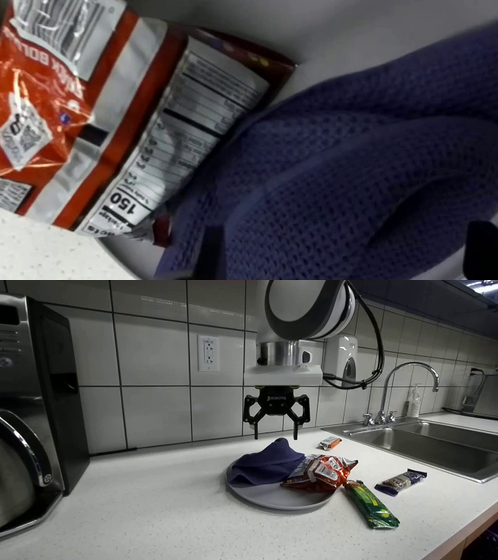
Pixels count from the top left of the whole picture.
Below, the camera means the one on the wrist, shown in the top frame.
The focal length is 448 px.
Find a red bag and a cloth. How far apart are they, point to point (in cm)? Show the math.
Red bag: pixel (98, 122), depth ≈ 18.0 cm
Cloth: pixel (331, 208), depth ≈ 18.2 cm
Offset in the image plane ≈ 10.0 cm
Depth offset = 18.2 − 18.0 = 0.2 cm
Distance = √(offset in the image plane² + depth offset²) = √(10.0² + 0.2²) = 10.0 cm
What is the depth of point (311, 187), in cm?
18.5
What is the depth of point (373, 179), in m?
0.178
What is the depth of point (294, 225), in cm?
18.6
